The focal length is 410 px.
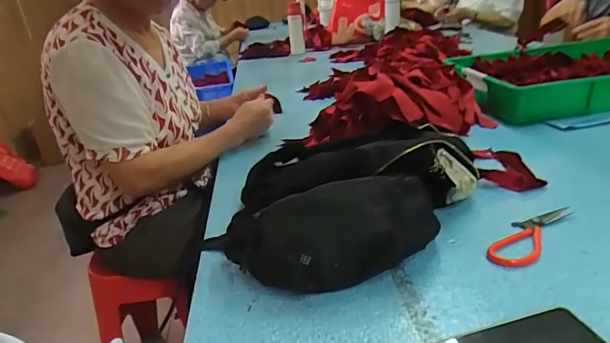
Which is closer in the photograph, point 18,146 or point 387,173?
point 387,173

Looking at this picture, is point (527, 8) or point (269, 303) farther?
point (527, 8)

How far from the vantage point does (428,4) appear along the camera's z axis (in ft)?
8.50

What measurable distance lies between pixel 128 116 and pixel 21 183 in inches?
79.85

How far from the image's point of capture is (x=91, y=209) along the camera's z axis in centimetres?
84.3

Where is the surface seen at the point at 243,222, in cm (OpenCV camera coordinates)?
(-7.3, 6.0, 48.8)

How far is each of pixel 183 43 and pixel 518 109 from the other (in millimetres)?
1788

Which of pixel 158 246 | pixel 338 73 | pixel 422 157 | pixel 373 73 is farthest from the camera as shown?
pixel 338 73

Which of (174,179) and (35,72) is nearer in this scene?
(174,179)

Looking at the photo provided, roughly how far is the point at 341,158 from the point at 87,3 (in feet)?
1.72

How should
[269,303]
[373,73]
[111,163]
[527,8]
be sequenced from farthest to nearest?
1. [527,8]
2. [373,73]
3. [111,163]
4. [269,303]

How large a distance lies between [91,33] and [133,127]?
0.537ft

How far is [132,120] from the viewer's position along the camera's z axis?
28.26 inches

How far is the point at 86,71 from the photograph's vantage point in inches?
25.42

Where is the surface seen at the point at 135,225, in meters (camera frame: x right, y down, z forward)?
(-0.351, 0.112, 0.858)

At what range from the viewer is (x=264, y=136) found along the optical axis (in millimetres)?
941

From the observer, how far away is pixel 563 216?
546 mm

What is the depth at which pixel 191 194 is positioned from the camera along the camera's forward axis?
881mm

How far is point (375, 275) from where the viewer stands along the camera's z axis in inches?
18.57

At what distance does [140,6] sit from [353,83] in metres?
0.41

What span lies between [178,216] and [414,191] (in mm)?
541

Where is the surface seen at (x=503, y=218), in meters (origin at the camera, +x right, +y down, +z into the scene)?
(0.265, 0.062, 0.553)

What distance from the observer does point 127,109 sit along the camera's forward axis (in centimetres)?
70.7
